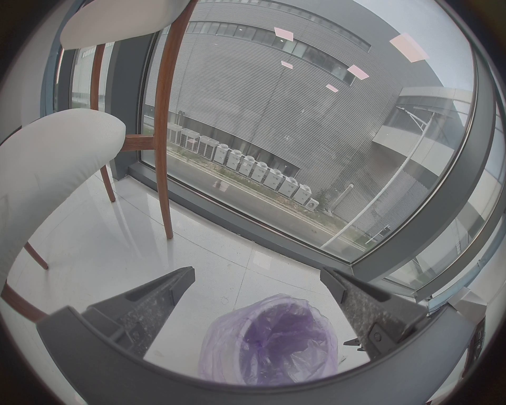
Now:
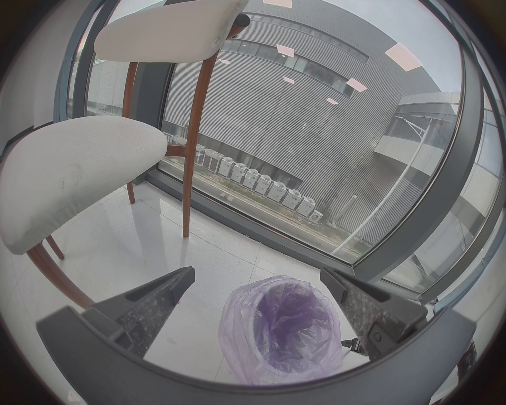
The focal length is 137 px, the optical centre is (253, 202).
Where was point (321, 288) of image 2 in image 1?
[320, 289]
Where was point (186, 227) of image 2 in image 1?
[168, 229]
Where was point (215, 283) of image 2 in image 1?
[204, 289]
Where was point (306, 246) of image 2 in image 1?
[304, 243]
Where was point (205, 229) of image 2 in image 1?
[192, 229]
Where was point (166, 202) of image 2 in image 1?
[151, 199]
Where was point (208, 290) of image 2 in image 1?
[196, 296]
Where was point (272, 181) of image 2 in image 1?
[268, 168]
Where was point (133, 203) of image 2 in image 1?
[113, 202]
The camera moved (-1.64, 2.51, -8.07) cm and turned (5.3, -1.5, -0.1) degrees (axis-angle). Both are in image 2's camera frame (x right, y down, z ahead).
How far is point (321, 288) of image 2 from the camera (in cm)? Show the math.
Same point in image 1: (320, 289)
Lens distortion: too large to triangulate
Depth by eye: about 59.7 cm
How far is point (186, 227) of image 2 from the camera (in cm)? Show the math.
Same point in image 1: (168, 229)
Lens distortion: too large to triangulate
Depth by eye: about 51.6 cm
